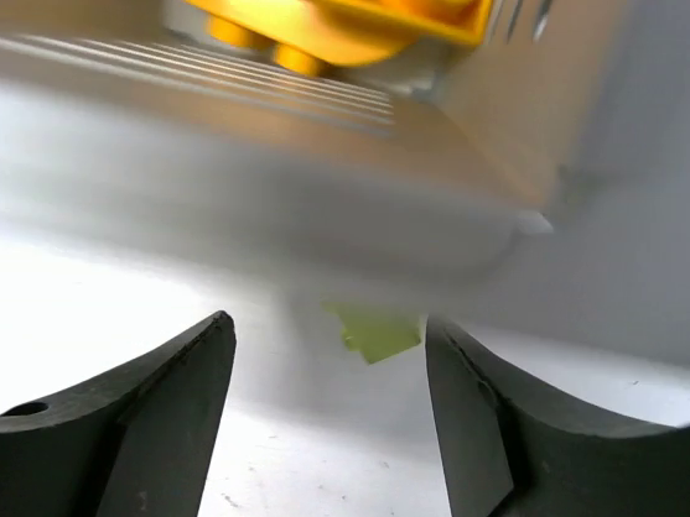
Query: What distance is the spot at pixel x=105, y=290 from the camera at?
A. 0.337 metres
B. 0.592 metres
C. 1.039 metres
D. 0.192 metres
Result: D
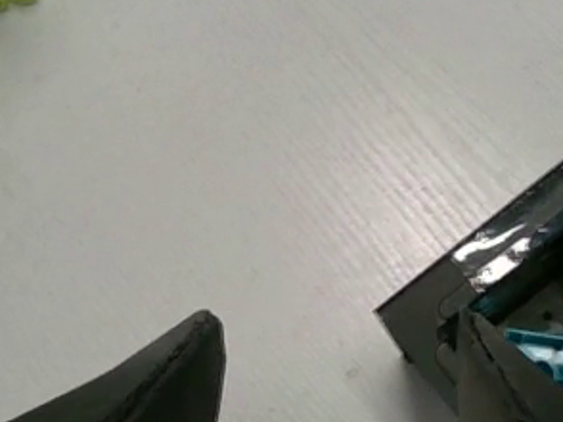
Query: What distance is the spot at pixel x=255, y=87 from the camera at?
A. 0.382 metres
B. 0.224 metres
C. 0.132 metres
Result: A
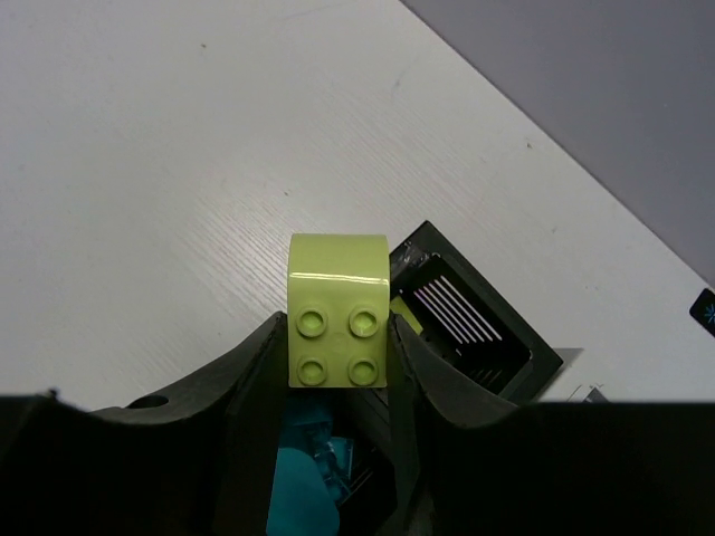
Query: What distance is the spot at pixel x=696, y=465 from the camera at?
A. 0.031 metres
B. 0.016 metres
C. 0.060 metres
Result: A
